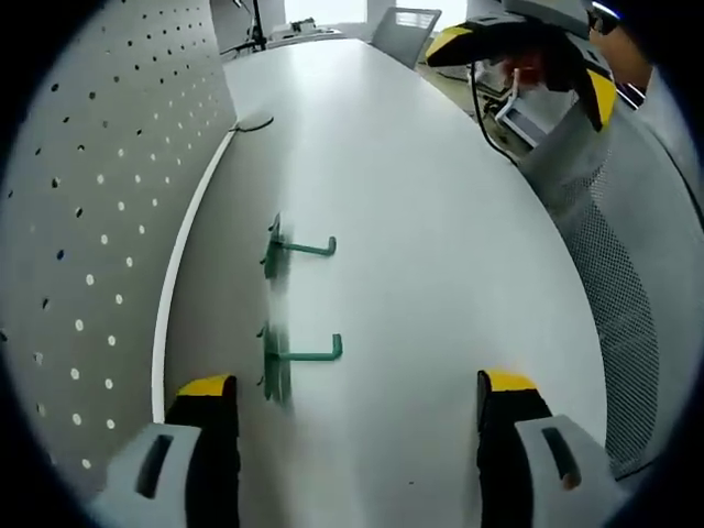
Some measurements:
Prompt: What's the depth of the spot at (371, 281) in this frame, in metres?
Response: 0.145m.

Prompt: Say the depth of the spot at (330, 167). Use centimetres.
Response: 20.0cm.

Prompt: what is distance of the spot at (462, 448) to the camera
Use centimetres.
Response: 9.3cm.

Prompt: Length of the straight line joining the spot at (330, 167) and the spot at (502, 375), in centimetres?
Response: 20.5cm.

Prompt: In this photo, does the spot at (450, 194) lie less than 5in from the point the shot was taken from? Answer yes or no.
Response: No.

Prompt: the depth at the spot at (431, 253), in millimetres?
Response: 155mm.

